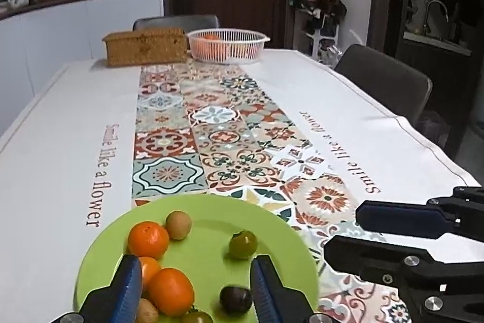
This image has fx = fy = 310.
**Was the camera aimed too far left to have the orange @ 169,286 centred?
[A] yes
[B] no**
B

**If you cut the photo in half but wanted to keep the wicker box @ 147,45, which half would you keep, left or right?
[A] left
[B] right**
A

